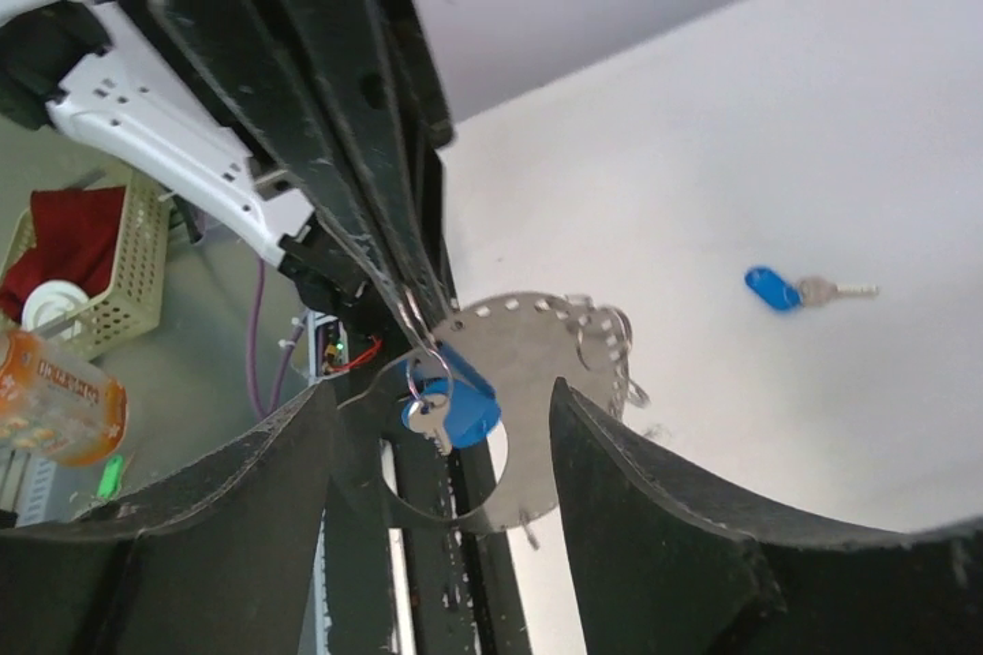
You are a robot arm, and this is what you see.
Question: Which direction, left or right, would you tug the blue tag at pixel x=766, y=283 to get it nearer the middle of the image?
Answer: left

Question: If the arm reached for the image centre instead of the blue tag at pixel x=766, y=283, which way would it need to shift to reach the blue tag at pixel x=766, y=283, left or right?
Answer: right

